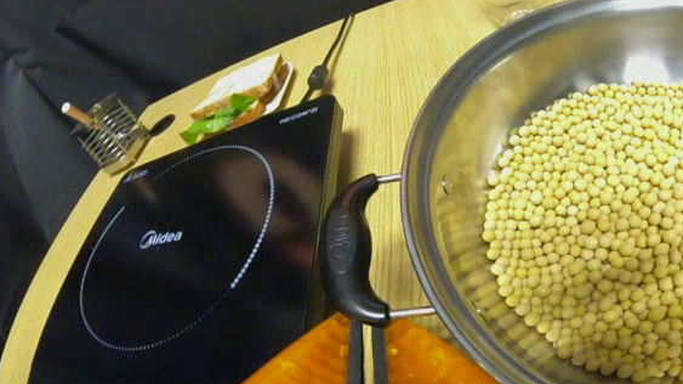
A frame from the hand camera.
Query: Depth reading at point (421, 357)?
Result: 11.4 cm
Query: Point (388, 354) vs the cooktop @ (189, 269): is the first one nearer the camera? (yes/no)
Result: yes
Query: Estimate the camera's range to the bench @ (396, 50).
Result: 45.1 cm
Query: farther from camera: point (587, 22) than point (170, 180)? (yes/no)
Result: no
